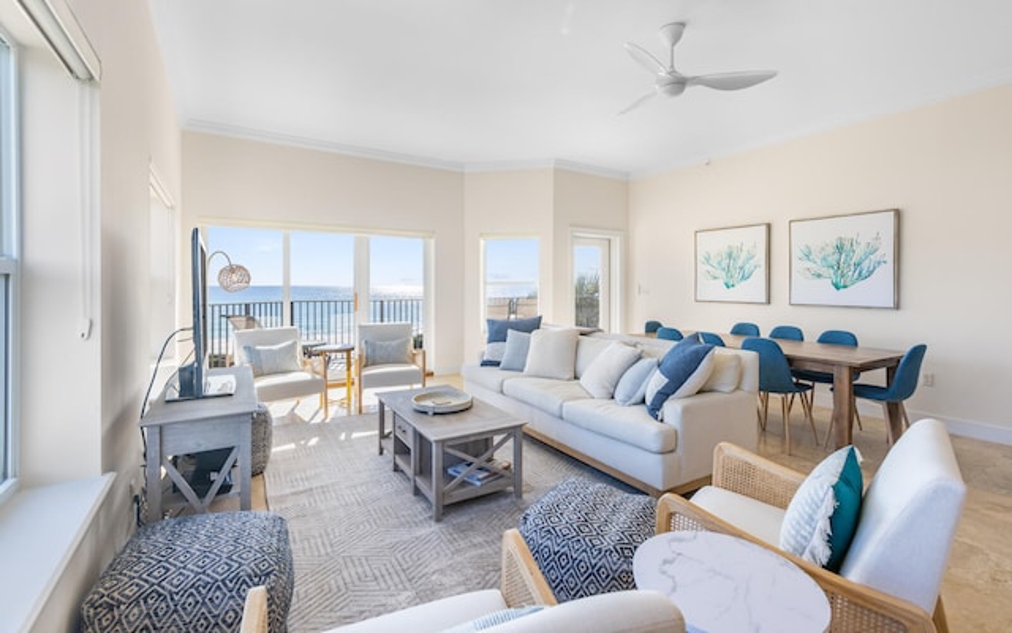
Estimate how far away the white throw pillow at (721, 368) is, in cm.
289.5
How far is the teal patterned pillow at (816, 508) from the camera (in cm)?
124.8
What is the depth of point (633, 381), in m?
3.006
